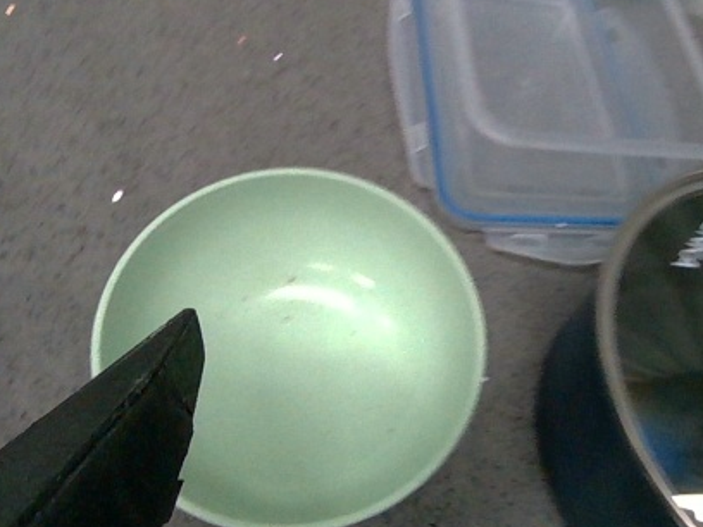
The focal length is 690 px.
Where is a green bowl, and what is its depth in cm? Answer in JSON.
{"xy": [288, 347], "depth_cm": 28.4}
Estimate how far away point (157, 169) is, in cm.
33.6
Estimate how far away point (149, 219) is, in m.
0.32
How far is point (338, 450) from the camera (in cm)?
26.2
